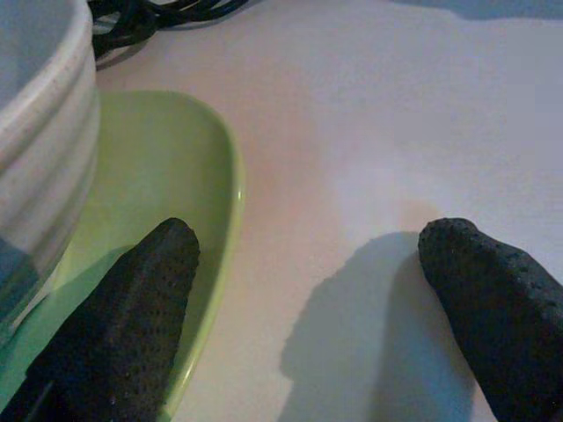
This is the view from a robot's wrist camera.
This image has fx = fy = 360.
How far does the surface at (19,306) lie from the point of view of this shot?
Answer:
approx. 3.2in
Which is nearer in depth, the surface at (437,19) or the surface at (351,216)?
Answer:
the surface at (351,216)
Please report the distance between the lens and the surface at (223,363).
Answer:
approx. 3.6in
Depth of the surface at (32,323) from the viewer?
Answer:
approx. 4.1in
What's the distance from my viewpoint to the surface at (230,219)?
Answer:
approx. 4.3in
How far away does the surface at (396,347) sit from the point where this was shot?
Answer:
approx. 3.6in
